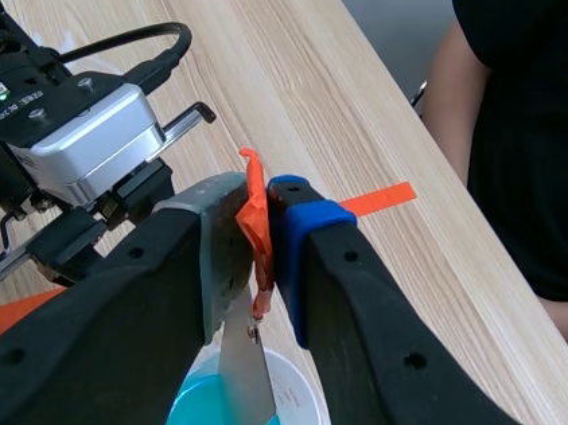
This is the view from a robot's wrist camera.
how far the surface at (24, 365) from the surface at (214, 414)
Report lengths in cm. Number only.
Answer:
31.4
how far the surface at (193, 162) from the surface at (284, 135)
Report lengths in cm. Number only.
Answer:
9.7
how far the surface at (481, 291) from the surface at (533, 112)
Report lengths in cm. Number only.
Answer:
28.6
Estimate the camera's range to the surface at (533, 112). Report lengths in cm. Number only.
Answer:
64.6
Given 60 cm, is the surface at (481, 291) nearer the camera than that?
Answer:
Yes
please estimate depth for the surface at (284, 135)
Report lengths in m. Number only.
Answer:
0.516
